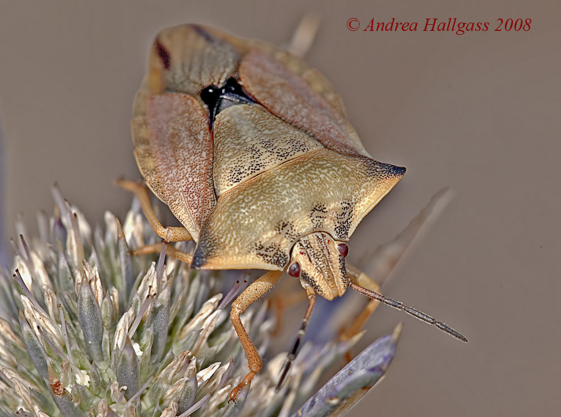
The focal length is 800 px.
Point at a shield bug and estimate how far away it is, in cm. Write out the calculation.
Position in the image: (254, 168)
Opposite edges: (159, 33), (462, 339)
Span in pixels = √((462 - 159)² + (339 - 33)²) = 431 px
Actual span ≈ 1.4 cm
Depth = focal length · actual span / span in pixels = 800 · 1.4 / 431 = 2.6 cm
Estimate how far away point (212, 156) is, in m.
0.027
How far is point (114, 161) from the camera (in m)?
0.035
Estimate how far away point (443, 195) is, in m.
0.031
